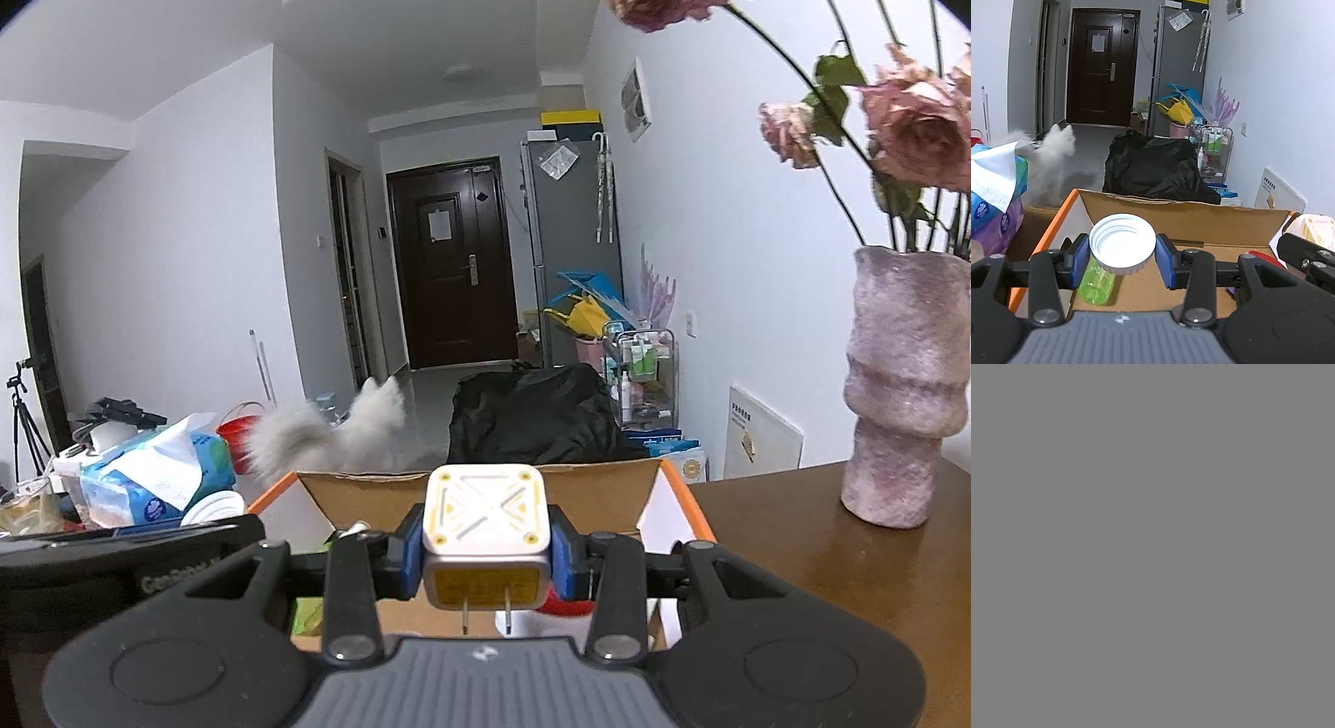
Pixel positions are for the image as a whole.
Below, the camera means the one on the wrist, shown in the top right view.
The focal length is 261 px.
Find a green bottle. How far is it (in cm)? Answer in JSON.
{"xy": [1097, 283], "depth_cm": 25.1}
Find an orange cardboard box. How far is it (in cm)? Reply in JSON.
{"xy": [1180, 219], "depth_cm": 35.7}
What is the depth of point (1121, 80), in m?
4.297
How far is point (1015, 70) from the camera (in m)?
2.389
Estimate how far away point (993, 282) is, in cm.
7.3
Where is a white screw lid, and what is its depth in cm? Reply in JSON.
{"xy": [1122, 243], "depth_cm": 14.8}
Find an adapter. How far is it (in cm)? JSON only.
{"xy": [1318, 231], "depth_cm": 12.8}
